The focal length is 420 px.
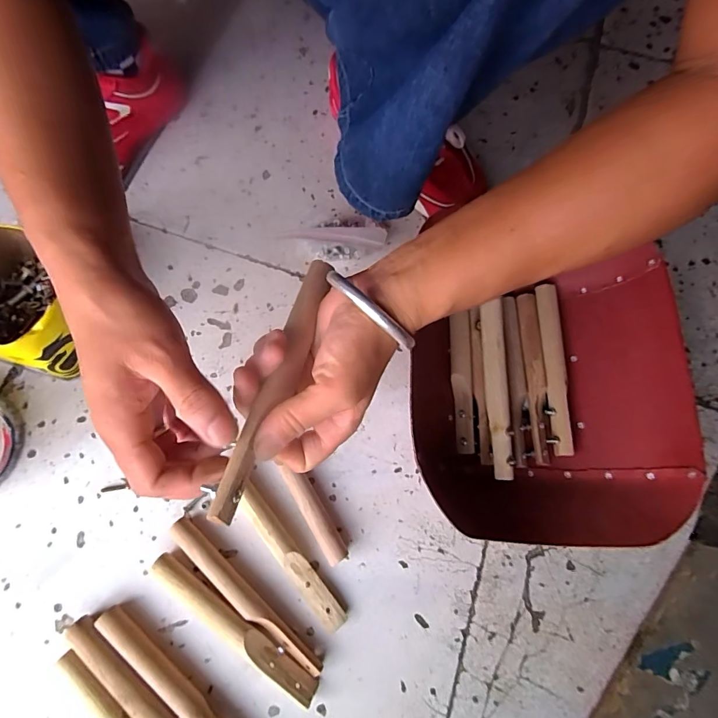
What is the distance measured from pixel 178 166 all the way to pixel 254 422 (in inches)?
16.45

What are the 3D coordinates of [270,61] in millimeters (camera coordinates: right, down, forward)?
(-122, -408, 579)

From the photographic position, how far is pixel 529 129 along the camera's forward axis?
0.56 m

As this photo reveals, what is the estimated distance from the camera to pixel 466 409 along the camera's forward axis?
40.5 cm

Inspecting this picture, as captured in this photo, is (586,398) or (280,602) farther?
(586,398)

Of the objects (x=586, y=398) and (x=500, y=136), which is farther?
(x=500, y=136)

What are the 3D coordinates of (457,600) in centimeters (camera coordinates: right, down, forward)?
(9.0, 22.2, 38.8)

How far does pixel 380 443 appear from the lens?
0.43 meters

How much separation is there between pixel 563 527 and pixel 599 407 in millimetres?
134

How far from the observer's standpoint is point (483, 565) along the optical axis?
0.40 m

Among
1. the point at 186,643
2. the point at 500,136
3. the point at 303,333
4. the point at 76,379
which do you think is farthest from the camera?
the point at 500,136

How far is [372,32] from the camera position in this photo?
265 mm

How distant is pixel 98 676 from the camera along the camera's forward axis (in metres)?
0.34

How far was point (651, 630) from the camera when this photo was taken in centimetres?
37.8

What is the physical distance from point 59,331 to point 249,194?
258mm

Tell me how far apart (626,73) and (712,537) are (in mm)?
612

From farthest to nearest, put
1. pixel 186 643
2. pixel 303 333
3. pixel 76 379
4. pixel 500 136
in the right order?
pixel 500 136, pixel 76 379, pixel 186 643, pixel 303 333

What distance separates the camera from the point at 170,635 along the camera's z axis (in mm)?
369

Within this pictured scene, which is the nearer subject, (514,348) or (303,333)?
(303,333)

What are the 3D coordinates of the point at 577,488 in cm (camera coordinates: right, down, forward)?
(20.6, 12.2, 39.6)

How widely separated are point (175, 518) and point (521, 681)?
13.54 inches

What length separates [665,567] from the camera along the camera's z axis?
1.344 ft

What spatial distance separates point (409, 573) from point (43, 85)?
445 mm
